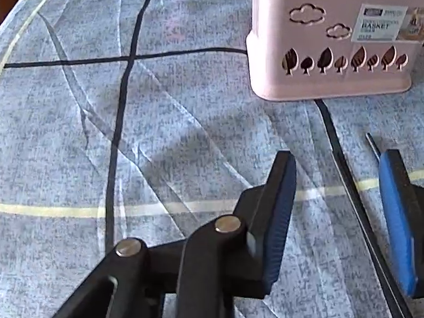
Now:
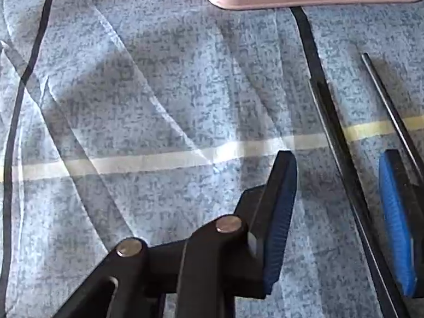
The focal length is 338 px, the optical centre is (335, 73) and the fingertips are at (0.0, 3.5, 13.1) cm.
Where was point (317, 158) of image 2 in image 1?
[339, 201]
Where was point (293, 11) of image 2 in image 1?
[317, 103]
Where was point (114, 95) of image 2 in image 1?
[197, 160]
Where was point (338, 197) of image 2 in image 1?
[353, 225]
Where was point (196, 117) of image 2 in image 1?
[258, 176]
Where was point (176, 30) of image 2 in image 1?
[238, 116]
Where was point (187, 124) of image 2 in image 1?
[252, 180]
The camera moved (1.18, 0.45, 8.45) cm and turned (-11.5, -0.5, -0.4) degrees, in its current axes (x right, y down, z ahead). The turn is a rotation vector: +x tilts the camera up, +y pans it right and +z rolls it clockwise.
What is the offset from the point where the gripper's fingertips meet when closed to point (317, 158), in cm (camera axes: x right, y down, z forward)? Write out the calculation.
In image 1: (339, 201)
Lens distortion: too large to triangulate
Estimated depth ≈ 13.9 cm
Right of the camera = (x − centre x) × depth / focal length = (317 − 335) × 13.9 / 338 = -0.7 cm
Down from the camera = (y − centre y) × depth / focal length = (158 − 73) × 13.9 / 338 = 3.5 cm
Offset = (right, down, depth) − fingertips = (-0.7, 3.5, 13.9) − (0.0, 3.5, 13.1) = (-0.7, 0.0, 0.8) cm
Between the fingers? maybe
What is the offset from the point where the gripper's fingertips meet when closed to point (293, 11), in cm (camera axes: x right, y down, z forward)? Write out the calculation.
In image 1: (317, 103)
Lens distortion: small
With the camera's turn undone = (317, 103) rotated by (11.5, 0.5, 0.4) degrees = (320, 35)
Parallax in x = 320 − 293 = 27 px
Pixels from centre = 320 − 335 = -15 px
Depth = (focal length × move right − pixels from centre × move ahead) / parallax = (338 × 1.18 − (-15) × 8.45) / 27 = (398.84 − (-126.75)) / 27 = 525.59 / 27 = 19.5 cm
Right of the camera = (x − centre x) × depth / focal length = (293 − 335) × 19.5 / 338 = -2.4 cm
Down from the camera = (y − centre y) × depth / focal length = (11 − 73) × 19.5 / 338 = -3.6 cm
Offset = (right, down, depth) − fingertips = (-2.4, -3.6, 19.5) − (0.0, 3.5, 13.1) = (-2.4, -7.1, 6.4) cm
Between the fingers? no
